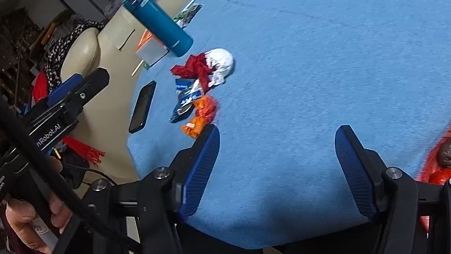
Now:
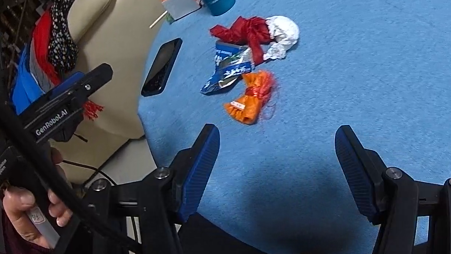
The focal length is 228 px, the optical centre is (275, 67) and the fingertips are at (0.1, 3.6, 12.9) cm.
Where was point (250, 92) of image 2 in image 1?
[197, 114]
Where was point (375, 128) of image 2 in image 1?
[289, 125]
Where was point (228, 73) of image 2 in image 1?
[184, 102]
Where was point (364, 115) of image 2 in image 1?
[280, 117]
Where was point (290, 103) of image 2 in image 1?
[228, 117]
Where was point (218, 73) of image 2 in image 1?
[178, 104]
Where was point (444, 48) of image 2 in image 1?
[354, 42]
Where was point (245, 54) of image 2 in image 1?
[195, 85]
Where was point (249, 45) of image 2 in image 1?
[198, 77]
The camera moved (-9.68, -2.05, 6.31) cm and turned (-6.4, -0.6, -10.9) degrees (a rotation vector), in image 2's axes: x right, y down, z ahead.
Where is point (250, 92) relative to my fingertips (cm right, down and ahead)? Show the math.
Same point in image 1: (197, 114)
Lens distortion: too large to triangulate
Depth by eye ≈ 28.6 cm
Right of the camera ≈ -3.1 cm
Down from the camera ≈ 3.3 cm
Offset = (right, down, depth) − fingertips = (-3.1, 3.3, 28.6) − (0.1, 3.6, 12.9) = (-3.2, -0.3, 15.7) cm
Would the fingertips close on that exact spot? no
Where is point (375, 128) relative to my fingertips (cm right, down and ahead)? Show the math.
Same point in image 1: (289, 125)
Lens distortion: too large to triangulate
Depth by eye ≈ 21.9 cm
Right of the camera ≈ 10.6 cm
Down from the camera ≈ 6.5 cm
Offset = (right, down, depth) − fingertips = (10.6, 6.5, 21.9) − (0.1, 3.6, 12.9) = (10.5, 2.9, 9.0) cm
Would the fingertips close on that exact spot? no
